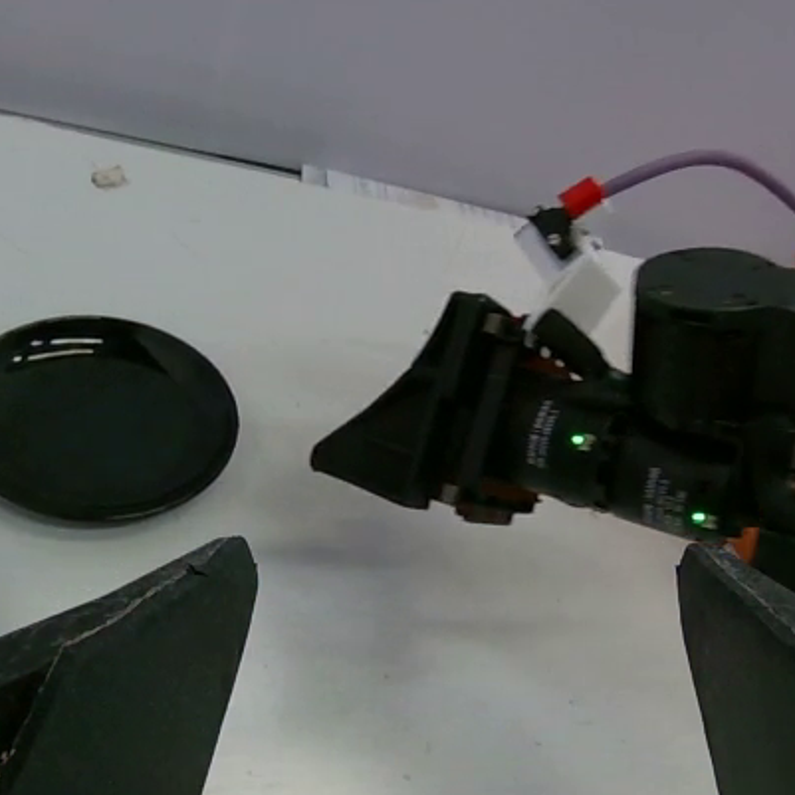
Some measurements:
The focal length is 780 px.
[request] Would you say the black plate located at (84, 419) is left or right of the gripper?
[reply] left
[request] how far do I still have to push forward to be even with the black plate located at (84, 419)
Measure in mm.
[reply] 223 millimeters
